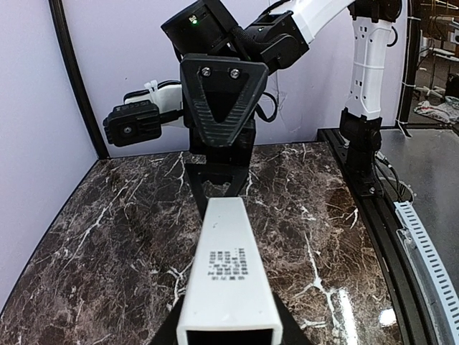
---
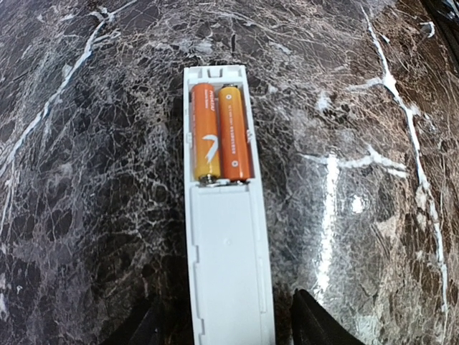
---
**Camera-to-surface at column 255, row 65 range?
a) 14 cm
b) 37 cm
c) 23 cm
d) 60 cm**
a)

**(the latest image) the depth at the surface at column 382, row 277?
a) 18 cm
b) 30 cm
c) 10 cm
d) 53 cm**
c)

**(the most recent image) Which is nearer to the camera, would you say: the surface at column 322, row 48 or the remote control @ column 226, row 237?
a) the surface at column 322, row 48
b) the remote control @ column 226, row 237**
b)

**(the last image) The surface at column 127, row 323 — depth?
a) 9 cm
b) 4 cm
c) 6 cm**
a)

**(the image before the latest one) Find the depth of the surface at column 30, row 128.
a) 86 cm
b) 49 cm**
b)

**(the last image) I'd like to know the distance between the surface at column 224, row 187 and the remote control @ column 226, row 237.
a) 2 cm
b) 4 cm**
a)

